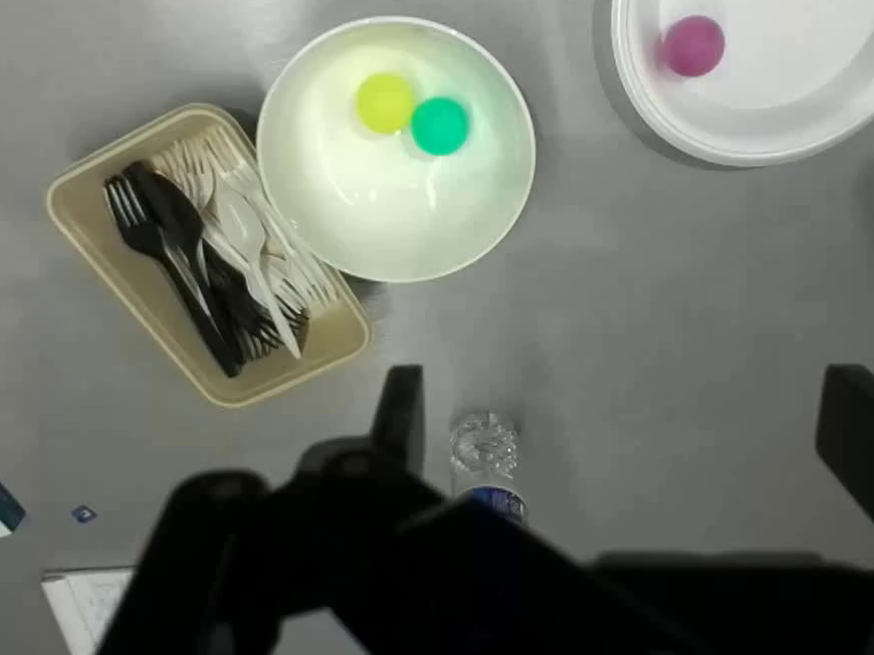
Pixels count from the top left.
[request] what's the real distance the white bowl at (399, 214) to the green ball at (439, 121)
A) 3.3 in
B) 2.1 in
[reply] A) 3.3 in
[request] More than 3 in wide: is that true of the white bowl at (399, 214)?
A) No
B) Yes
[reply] B) Yes
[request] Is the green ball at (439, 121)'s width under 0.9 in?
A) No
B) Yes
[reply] A) No
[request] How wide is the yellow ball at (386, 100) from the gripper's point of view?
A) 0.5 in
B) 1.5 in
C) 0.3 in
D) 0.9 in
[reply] B) 1.5 in
